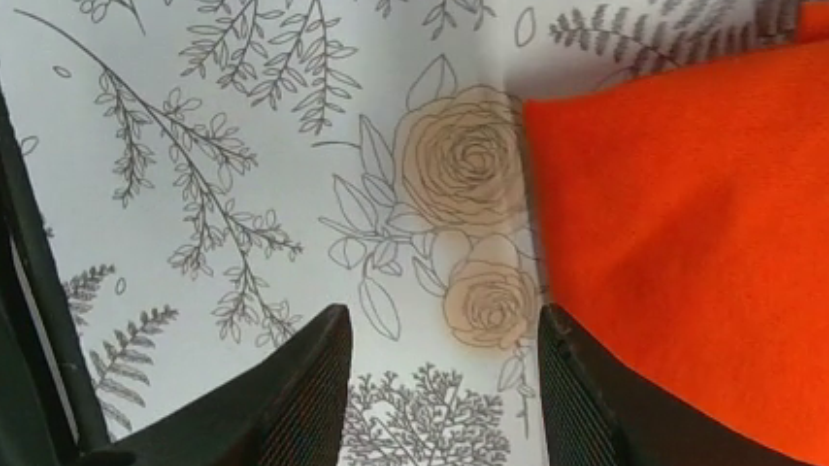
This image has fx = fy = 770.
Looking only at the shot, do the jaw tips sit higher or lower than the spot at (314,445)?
The jaw tips are higher in the shot.

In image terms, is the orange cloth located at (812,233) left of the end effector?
no

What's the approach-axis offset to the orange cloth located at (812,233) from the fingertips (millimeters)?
Close to 25 millimeters.

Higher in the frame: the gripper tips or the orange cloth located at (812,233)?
In the frame, the orange cloth located at (812,233) appears higher than the gripper tips.

